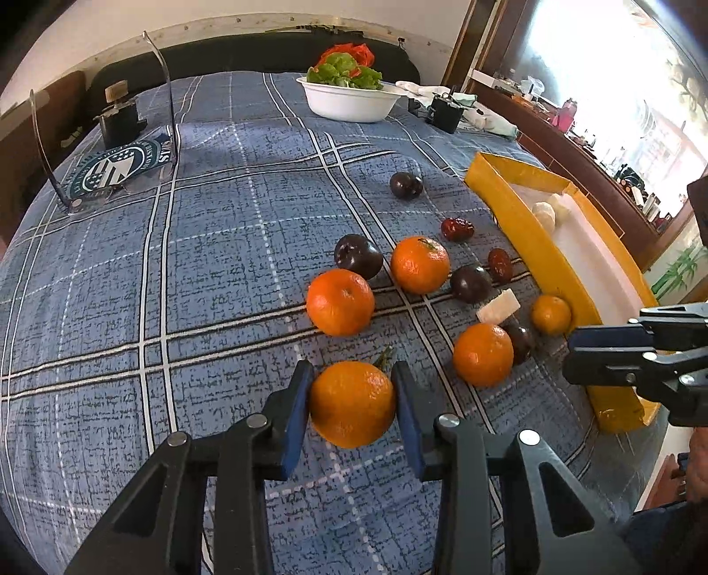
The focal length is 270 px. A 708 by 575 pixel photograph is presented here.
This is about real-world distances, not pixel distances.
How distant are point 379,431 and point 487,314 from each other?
0.102 m

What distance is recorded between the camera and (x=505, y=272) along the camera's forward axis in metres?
0.189

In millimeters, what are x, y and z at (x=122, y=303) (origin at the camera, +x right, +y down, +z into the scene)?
(-140, 3, 121)

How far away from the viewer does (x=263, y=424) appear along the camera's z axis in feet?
0.248

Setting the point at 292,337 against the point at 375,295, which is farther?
the point at 375,295

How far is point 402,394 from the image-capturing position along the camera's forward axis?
98mm

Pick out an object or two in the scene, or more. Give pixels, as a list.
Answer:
- clear stand (111,166)

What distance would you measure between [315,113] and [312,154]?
128 mm

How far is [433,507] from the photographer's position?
0.098 meters

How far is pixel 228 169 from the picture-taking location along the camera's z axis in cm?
20.9

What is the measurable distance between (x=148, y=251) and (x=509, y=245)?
0.986 feet

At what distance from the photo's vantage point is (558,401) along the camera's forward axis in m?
0.139

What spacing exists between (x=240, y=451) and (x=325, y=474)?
0.184 ft

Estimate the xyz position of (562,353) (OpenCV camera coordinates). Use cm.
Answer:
(16.5, 4.3, 16.5)

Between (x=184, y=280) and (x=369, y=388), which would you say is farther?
(x=184, y=280)

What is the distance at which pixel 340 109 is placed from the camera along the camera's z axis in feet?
0.917

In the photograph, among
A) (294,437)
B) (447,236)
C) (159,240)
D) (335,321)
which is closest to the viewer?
(294,437)

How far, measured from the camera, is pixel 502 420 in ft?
0.429
